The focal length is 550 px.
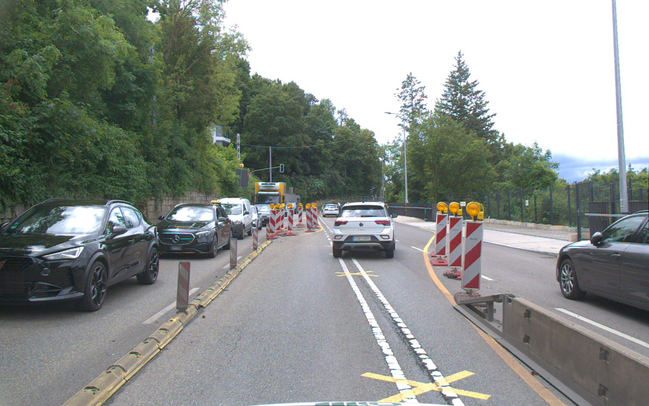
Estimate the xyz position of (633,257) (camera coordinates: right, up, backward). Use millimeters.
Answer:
(3992, -725, -7164)

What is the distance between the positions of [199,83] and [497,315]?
2483cm

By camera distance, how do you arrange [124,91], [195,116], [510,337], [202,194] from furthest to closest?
[202,194]
[195,116]
[124,91]
[510,337]

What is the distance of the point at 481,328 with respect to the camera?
6.87 meters

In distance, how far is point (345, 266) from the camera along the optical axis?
44.5ft

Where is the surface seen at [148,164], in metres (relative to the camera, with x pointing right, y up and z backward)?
(-7.95, 1.47, -23.96)

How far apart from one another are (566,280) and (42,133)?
1211cm

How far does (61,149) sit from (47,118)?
3.03 feet

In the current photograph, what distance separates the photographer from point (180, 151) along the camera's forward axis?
29.8 metres

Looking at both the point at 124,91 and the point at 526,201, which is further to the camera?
the point at 526,201

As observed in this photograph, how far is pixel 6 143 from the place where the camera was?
1231 cm

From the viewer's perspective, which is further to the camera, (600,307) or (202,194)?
(202,194)

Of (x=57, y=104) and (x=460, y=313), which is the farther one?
(x=57, y=104)

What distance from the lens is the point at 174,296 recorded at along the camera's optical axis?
357 inches

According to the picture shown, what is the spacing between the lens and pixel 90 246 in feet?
25.0

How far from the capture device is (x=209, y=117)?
32.8 meters

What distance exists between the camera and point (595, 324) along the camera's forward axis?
6996 millimetres

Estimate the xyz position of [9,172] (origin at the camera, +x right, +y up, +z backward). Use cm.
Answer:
(-711, 58, -1211)

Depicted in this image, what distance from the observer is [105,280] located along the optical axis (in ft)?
25.9

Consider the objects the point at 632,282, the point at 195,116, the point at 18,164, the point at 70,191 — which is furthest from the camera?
the point at 195,116

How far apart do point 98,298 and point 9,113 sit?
6.16 metres

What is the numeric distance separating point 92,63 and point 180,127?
14.9 m

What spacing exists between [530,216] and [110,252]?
2892 cm
